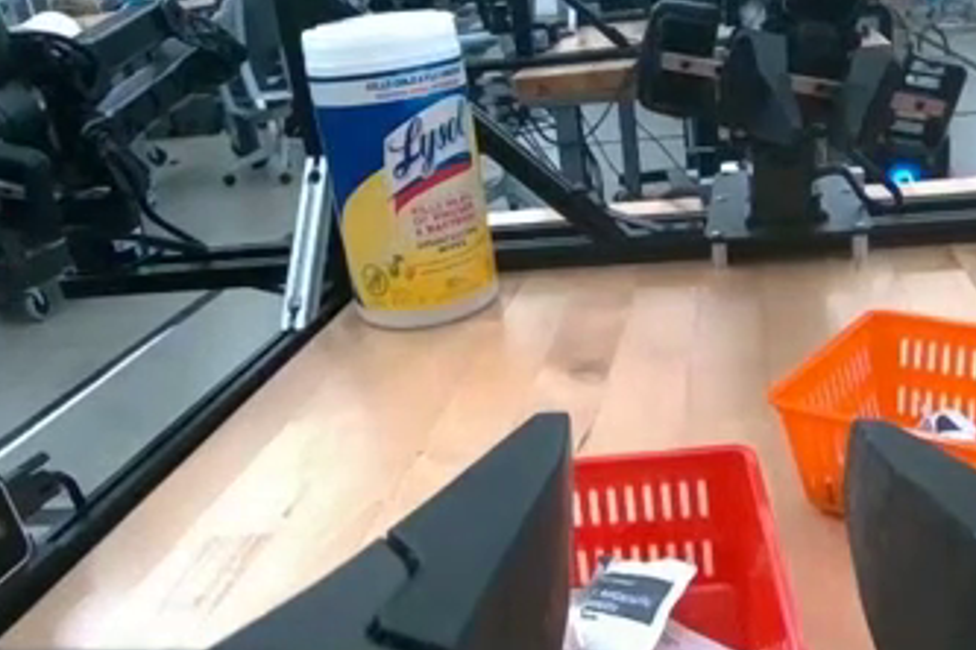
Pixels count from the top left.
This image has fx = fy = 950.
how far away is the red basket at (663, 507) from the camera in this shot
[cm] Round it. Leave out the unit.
38
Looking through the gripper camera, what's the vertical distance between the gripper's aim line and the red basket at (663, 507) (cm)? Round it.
down: 14
